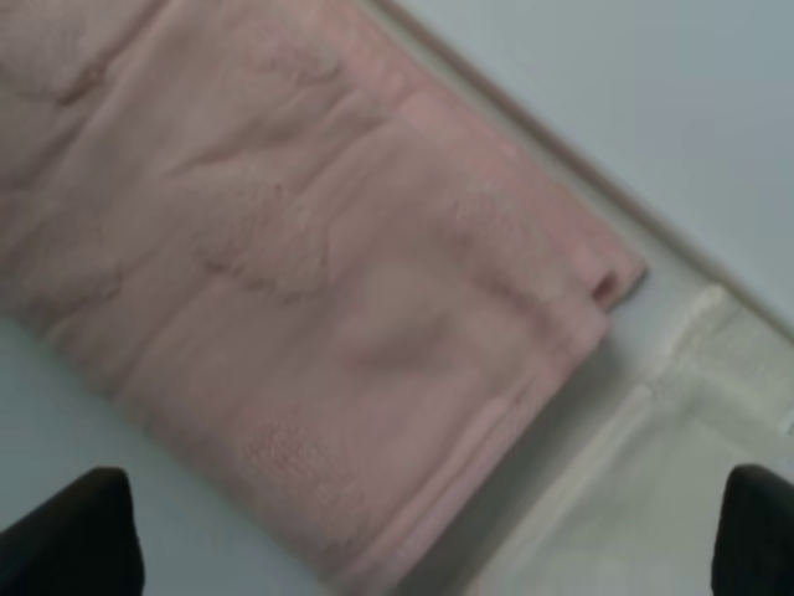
If the camera swivels sideways, in which direction, right or left, does the cloth seen at (627, 522) get centred before it is lost?

right

If a pan meant to centre the cloth seen at (627, 522) went the wrong way, which edge of the view would the cloth seen at (627, 522) drift toward, left or right?

right

